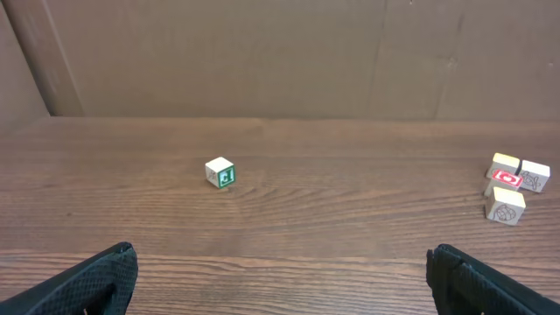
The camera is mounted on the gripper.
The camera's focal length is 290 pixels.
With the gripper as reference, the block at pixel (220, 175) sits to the left.
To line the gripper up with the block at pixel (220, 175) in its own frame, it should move 3.2 inches left and 4.7 inches down.
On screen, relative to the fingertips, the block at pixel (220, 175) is higher.
